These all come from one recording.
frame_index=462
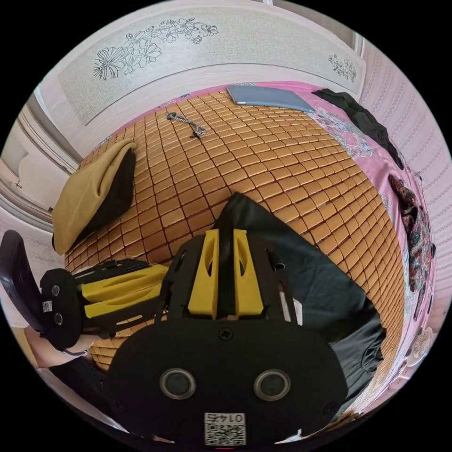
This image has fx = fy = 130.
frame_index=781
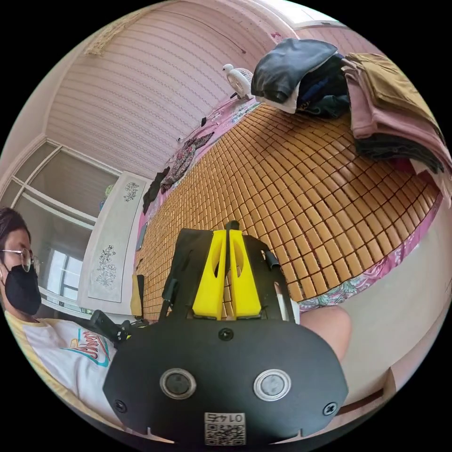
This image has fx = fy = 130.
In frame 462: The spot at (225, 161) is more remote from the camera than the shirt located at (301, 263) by 2 inches.
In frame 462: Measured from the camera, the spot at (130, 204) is 8 inches away.
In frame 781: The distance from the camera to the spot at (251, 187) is 15 inches.
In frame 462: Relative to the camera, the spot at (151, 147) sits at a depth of 9 inches.
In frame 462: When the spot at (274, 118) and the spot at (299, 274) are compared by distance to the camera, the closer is the spot at (299, 274).
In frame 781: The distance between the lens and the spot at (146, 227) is 46 inches.
